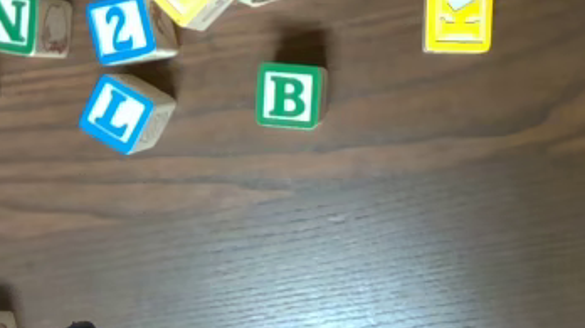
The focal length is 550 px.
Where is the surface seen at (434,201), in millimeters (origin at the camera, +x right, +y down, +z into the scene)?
(78, 20, 292)

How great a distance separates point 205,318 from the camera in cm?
32.6

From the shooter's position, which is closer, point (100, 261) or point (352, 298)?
point (352, 298)

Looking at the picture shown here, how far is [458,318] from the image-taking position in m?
0.300

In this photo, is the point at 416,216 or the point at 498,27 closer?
the point at 498,27

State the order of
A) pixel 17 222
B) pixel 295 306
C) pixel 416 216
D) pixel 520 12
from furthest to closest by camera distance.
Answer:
pixel 17 222
pixel 295 306
pixel 416 216
pixel 520 12

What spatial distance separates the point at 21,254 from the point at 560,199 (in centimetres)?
30.9

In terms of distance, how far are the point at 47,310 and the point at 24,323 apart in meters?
0.018

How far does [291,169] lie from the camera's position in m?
0.303

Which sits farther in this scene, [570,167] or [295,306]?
[295,306]

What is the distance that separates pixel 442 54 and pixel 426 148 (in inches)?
2.00

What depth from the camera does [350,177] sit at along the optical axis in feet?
0.979

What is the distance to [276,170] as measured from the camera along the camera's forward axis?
305 mm

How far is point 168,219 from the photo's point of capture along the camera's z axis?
1.051 ft

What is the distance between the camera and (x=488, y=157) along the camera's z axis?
0.929 ft

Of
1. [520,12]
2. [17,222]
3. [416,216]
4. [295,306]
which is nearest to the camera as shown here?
[520,12]

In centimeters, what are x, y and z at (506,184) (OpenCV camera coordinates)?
(11.6, 1.1, 28.4)

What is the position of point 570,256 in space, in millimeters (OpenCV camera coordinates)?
(153, 51, 283)

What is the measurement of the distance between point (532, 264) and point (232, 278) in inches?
6.63

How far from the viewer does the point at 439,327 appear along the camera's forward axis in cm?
30.2

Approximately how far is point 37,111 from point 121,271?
0.101 metres

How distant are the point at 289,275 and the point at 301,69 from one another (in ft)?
0.391

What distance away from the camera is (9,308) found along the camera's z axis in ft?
1.137
